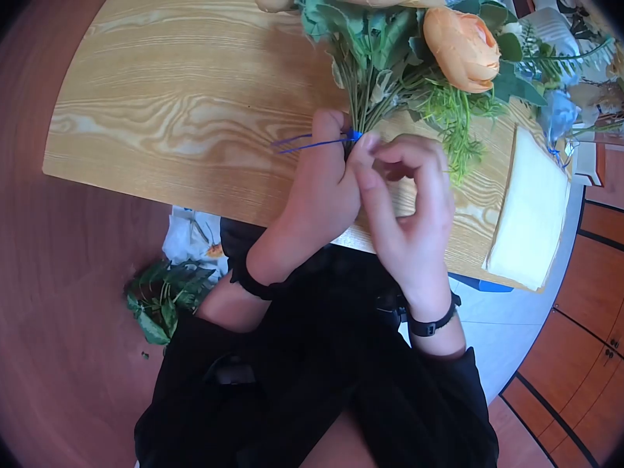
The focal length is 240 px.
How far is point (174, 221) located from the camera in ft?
3.035

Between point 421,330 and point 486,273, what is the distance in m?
0.205

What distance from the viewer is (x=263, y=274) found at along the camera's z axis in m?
0.245

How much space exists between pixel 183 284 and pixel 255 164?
801mm

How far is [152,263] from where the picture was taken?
0.885 metres

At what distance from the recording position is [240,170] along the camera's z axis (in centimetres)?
27.8

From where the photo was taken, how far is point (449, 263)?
331 mm

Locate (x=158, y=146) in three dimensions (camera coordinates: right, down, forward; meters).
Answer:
(-0.205, -0.119, 0.259)

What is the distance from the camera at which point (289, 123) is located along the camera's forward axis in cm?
27.0

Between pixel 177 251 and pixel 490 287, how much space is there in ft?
4.097

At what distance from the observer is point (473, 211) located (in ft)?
1.038

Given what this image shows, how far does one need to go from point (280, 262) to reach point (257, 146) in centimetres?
14.4

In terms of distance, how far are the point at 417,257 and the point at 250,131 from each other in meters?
0.233

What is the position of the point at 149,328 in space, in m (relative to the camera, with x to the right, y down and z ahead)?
(-0.626, 0.358, 0.716)

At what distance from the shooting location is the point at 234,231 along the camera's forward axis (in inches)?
19.12

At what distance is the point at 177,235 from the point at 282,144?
0.858 metres

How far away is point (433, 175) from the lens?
154mm

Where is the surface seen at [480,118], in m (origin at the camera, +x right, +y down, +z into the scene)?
(0.268, -0.187, 0.280)
